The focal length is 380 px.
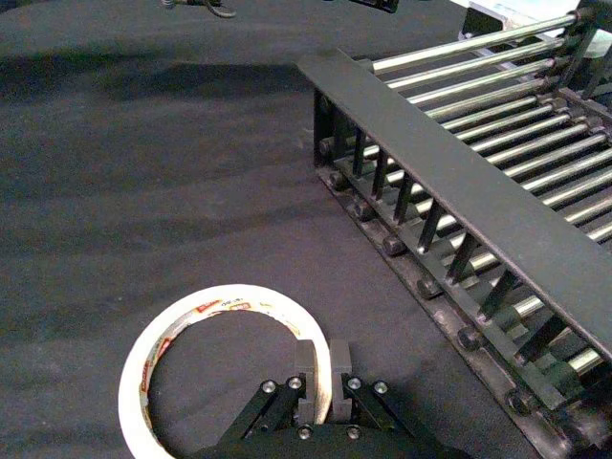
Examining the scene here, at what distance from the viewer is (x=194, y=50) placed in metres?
0.44

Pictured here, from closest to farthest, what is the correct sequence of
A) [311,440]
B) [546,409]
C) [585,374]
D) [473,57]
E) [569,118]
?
1. [311,440]
2. [546,409]
3. [585,374]
4. [569,118]
5. [473,57]

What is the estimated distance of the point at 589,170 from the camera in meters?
0.27

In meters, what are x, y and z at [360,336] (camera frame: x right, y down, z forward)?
(0.026, 0.051, 0.191)

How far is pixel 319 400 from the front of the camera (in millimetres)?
165

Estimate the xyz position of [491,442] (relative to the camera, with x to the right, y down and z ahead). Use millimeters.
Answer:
(77, 87, 157)

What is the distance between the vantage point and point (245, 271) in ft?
0.72

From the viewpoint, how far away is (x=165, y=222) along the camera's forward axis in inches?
9.75

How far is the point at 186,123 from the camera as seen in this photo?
32.9 cm

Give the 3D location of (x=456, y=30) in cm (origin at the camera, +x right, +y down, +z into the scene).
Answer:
(18.4, -25.5, 46.4)

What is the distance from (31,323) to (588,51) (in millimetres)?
429

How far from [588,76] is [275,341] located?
0.33 meters

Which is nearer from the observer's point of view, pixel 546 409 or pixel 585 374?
pixel 546 409

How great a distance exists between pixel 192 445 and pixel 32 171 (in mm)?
250

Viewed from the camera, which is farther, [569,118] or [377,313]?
[569,118]

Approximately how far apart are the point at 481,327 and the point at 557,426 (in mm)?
46

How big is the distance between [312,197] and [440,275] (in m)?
0.11

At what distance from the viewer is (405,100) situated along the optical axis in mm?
176

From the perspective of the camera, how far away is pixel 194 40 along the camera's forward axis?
18.01 inches

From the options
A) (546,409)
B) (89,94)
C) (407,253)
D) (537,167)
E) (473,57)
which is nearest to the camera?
(546,409)

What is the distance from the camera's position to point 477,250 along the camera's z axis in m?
0.21

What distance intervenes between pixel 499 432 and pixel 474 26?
0.41 metres

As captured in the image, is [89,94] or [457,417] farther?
[89,94]
